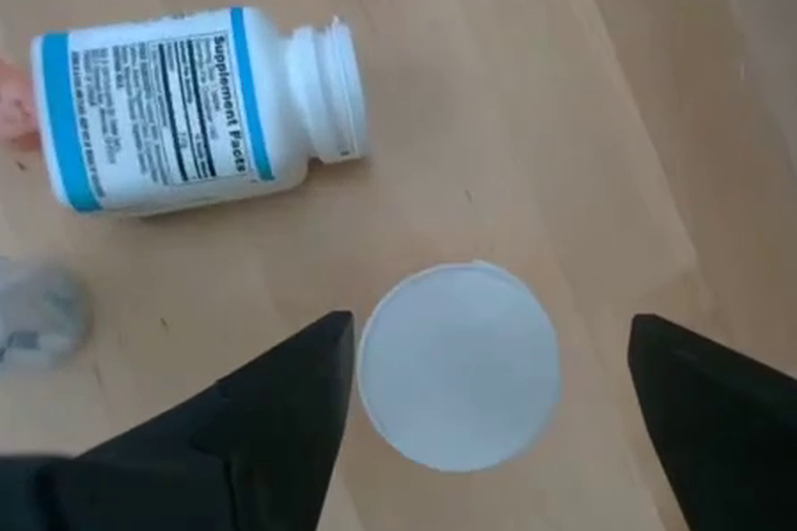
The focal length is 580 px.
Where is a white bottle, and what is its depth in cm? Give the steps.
Location: (196, 103)
Endpoints: (41, 132), (361, 87)
Size in the image = √((361 - 41)² + (132 - 87)²) = 323 px
Real size ≈ 8.1 cm
Distance = focal length × real size / size in the image = 580 × 8.1 / 323 = 14.5 cm
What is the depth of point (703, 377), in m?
0.080
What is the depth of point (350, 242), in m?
0.190
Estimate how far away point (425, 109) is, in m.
0.195
